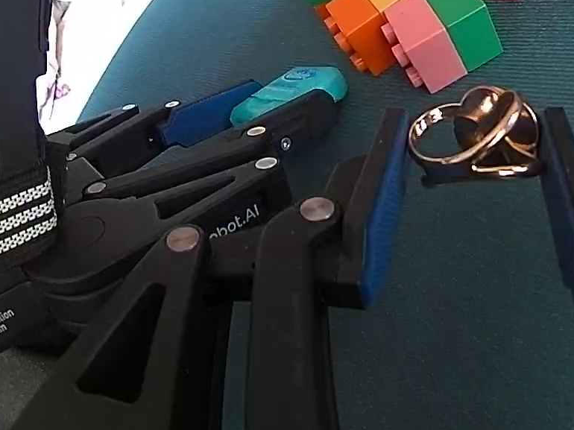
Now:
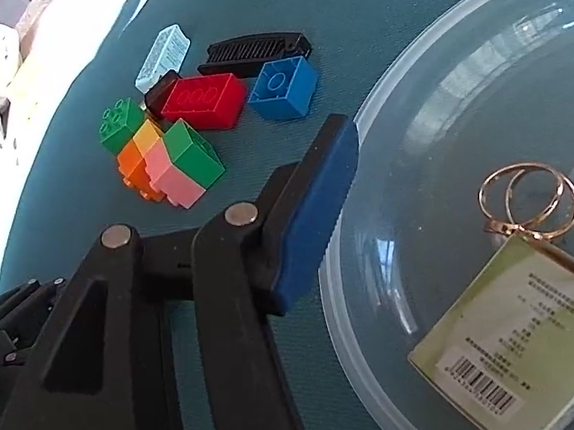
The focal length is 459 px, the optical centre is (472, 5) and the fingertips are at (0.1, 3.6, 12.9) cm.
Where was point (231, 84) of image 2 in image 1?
out of view
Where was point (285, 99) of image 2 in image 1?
out of view
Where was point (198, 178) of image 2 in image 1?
[466, 55]
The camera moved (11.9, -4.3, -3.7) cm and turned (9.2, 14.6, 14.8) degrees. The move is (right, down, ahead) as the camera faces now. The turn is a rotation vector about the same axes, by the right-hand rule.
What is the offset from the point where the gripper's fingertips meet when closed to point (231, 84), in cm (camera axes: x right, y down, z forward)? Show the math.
Match in image 1: out of view, so can't triangulate
Depth by eye ≈ 25.9 cm
Right of the camera ≈ -15.3 cm
Down from the camera ≈ 5.0 cm
Offset = (right, down, depth) − fingertips = (-15.3, 5.0, 25.9) − (0.1, 3.6, 12.9) = (-15.4, 1.4, 13.0) cm
Between the fingers? no
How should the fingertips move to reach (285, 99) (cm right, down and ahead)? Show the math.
Match in image 1: out of view, so can't triangulate
Depth by eye ≈ 22.8 cm
Right of the camera ≈ -10.0 cm
Down from the camera ≈ 5.0 cm
Offset = (right, down, depth) − fingertips = (-10.0, 5.0, 22.8) − (0.1, 3.6, 12.9) = (-10.1, 1.4, 9.9) cm
Between the fingers? no
